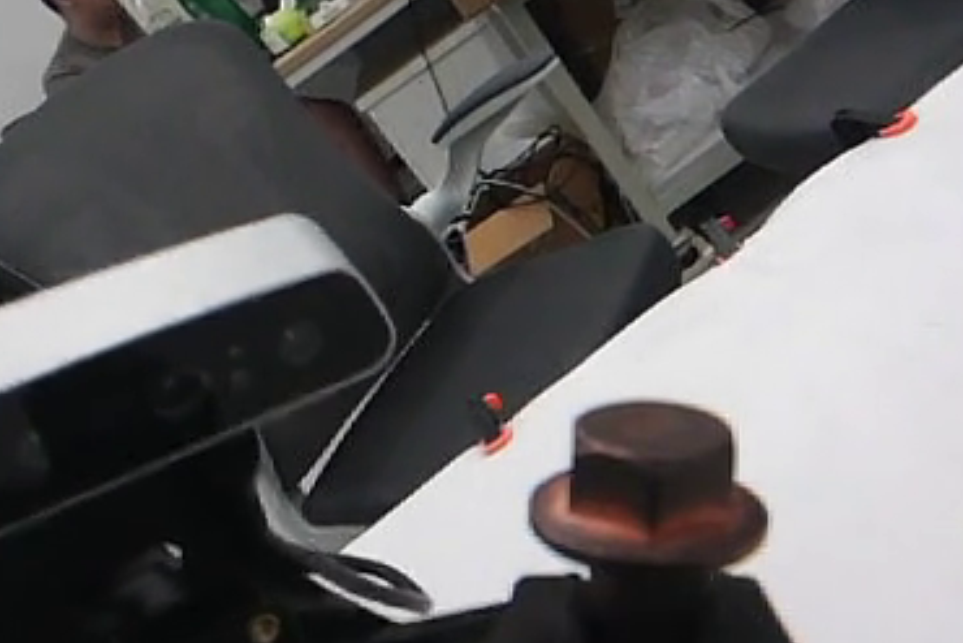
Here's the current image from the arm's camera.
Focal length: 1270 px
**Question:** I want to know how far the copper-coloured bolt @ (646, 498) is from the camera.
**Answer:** Its depth is about 10 cm.

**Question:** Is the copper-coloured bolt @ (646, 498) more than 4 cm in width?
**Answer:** no

